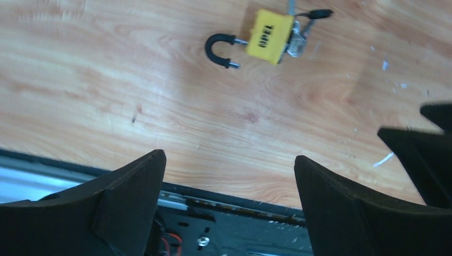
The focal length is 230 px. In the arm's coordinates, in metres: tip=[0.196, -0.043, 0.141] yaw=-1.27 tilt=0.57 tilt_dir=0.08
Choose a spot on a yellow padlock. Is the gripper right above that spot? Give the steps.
Yellow padlock: at (269, 37)
Where the gripper would land: (215, 110)
Error right in the picture ≈ 0.050 m
Error up in the picture ≈ 0.081 m
Picture right, in the arm's axes = (cos(yaw), sin(yaw)) = (cos(-1.27), sin(-1.27)) = (0.296, -0.955)
Picture up, in the arm's axes = (-sin(yaw), cos(yaw)) = (0.955, 0.296)
Move = error right × picture right + error up × picture up = 0.050 × (0.296, -0.955) + 0.081 × (0.955, 0.296) = (0.092, -0.024) m
Goal = tip + move = (0.196, -0.043) + (0.092, -0.024) = (0.288, -0.067) m
Length of the move = √(0.092² + (-0.024)²) = 0.095 m
Lined up (within 0.02 m)? 0.095 ≥ 0.02, so no
